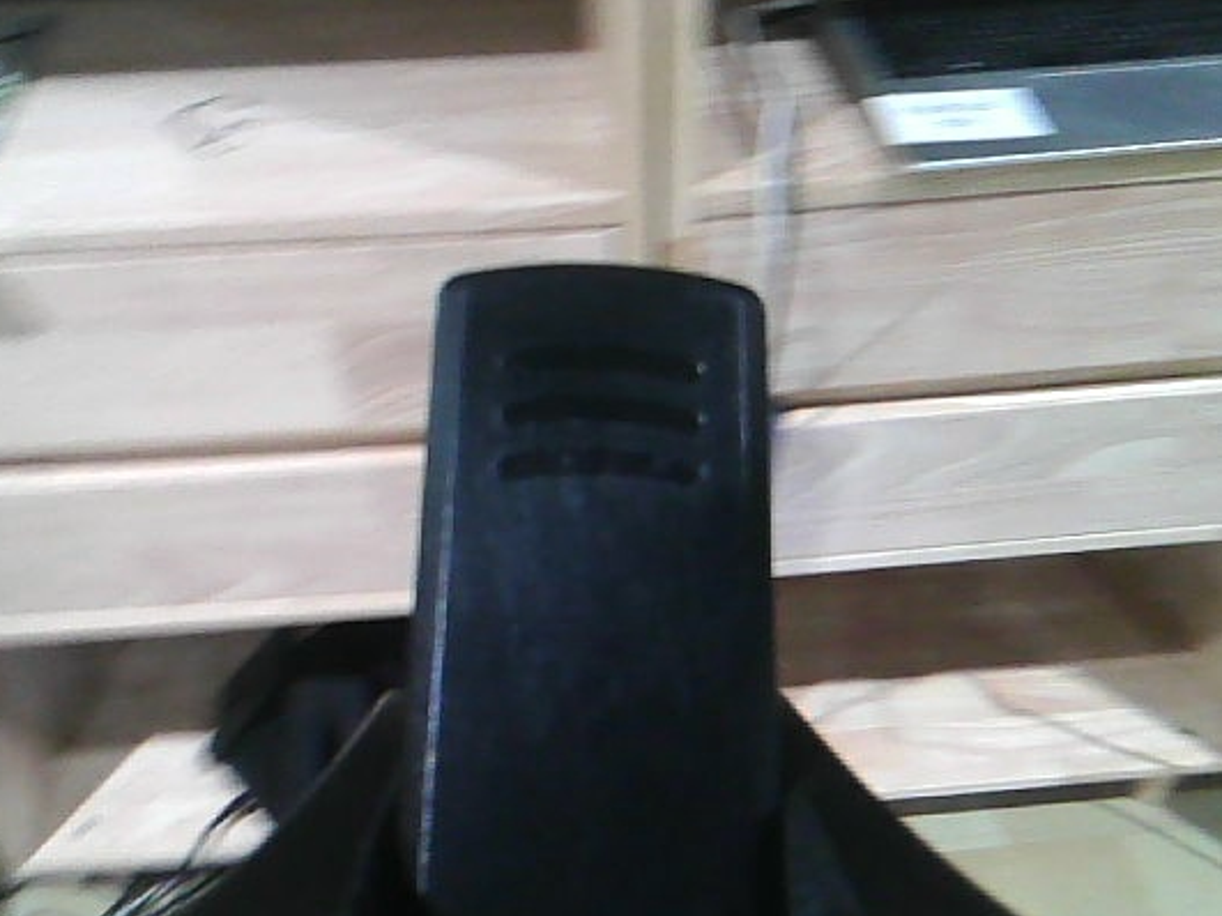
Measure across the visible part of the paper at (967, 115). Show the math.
True size ≈ 9.5 cm
Edges: (874, 120), (1046, 112)
Size in the image = √((1046 − 874)² + (120 − 112)²) = 172 px
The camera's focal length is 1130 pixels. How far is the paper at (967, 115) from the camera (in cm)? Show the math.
Depth = focal length × true size ÷ size in the image = 1130 × 9.5 ÷ 172 = 62.4 cm
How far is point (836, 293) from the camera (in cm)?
64.7
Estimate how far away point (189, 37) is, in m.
0.72
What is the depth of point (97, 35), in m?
0.72
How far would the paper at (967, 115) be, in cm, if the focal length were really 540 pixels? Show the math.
Depth = focal length × true size ÷ size in the image = 540 × 9.5 ÷ 172 = 29.8 cm
